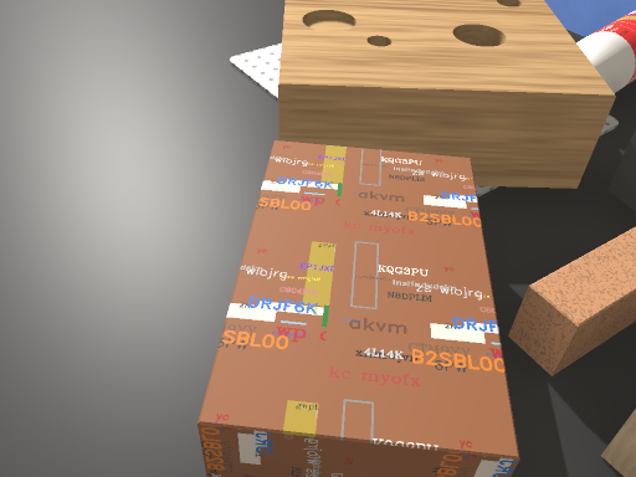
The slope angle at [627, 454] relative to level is 90°.
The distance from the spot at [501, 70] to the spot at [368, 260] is 19.0 cm.
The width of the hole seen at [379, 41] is 1.8 cm.
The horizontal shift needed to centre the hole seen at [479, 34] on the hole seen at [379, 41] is 7.7 cm.
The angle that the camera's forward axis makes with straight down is 47°.
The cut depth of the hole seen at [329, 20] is 0.6 cm.
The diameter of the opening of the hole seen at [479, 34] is 3.9 cm.
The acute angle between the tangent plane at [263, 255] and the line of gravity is 90°.
